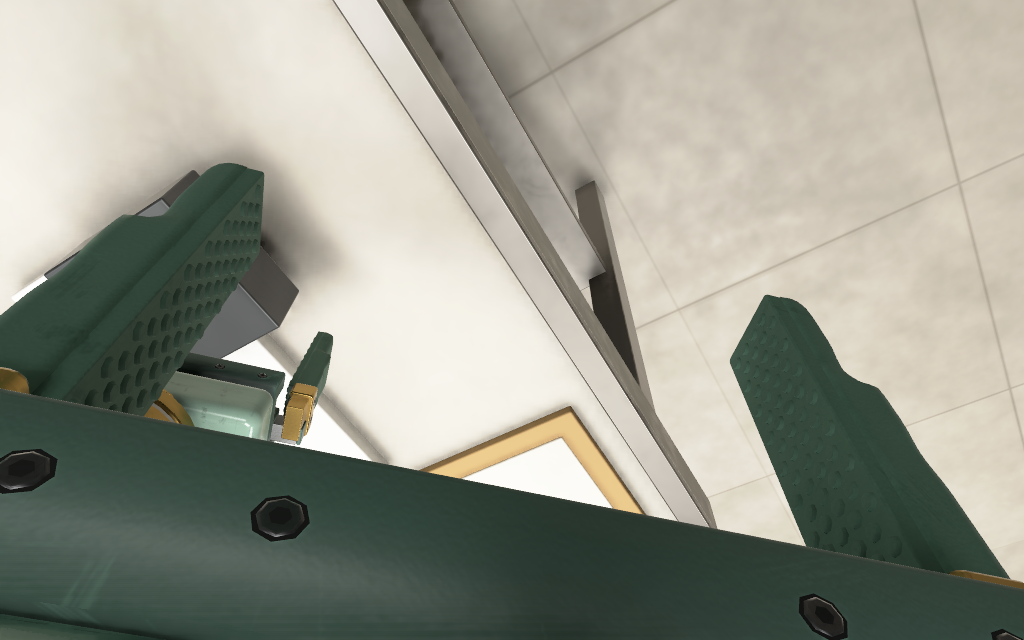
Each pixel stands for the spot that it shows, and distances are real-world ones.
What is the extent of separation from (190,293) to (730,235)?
4.695ft

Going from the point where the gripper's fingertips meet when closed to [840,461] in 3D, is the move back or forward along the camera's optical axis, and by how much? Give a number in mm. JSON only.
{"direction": "back", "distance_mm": 39}

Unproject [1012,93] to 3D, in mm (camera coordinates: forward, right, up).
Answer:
(1268, 931, 421)

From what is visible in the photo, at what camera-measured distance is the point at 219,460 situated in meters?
0.061

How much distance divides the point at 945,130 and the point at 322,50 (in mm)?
1304

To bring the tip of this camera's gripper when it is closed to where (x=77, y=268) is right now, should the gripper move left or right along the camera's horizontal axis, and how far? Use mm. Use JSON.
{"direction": "left", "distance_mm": 64}

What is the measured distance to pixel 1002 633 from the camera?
0.068 metres

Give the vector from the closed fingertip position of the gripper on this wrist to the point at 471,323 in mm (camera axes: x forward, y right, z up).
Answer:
(399, -33, -13)

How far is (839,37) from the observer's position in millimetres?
1221

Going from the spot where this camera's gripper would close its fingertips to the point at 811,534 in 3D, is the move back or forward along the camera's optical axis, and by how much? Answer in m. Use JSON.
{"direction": "back", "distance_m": 0.036}

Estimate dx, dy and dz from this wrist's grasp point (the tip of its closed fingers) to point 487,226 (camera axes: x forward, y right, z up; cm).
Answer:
(33.8, -1.8, 5.7)

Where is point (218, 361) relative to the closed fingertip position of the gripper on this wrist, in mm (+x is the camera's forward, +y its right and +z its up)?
(189, -148, -31)

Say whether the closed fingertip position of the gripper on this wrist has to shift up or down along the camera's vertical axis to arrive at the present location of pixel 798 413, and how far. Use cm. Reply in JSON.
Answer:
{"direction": "down", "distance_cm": 2.8}

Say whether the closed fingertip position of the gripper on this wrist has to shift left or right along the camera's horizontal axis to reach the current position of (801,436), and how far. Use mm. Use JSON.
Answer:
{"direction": "right", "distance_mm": 53}

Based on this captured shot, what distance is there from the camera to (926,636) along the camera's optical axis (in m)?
0.065

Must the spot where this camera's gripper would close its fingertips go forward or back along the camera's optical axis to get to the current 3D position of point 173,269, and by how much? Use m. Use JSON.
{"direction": "back", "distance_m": 0.048}

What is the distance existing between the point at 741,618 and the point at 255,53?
1.532 feet

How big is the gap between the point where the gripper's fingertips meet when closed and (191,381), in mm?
226

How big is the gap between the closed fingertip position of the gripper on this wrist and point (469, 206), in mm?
340

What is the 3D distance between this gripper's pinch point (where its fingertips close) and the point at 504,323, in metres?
0.398
